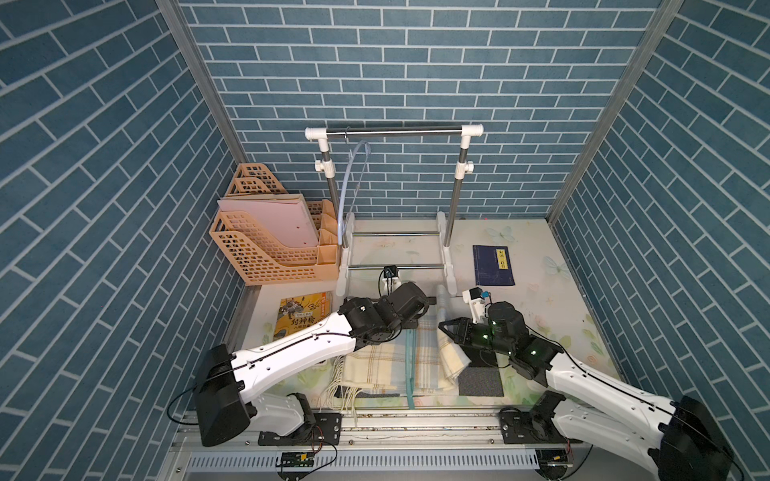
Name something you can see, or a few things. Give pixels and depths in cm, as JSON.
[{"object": "dark blue book", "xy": [493, 265], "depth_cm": 108.6}, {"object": "pink folder", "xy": [288, 223], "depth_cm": 92.0}, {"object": "green circuit board", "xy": [288, 459], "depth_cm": 73.2}, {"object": "orange plastic file organizer", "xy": [256, 258], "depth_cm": 91.7}]
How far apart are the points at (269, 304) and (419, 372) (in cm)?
54.1
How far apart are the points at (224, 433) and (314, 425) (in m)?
0.287
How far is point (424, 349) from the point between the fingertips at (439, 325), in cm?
12.1
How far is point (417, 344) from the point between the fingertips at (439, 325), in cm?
13.0
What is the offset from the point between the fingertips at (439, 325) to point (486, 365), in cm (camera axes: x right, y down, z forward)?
10.0, 7.1, -8.9
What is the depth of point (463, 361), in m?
0.749
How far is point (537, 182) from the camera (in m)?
1.143
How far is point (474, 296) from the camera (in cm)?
74.7
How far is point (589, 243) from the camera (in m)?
1.037
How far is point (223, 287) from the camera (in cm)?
94.4
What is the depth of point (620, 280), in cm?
89.0
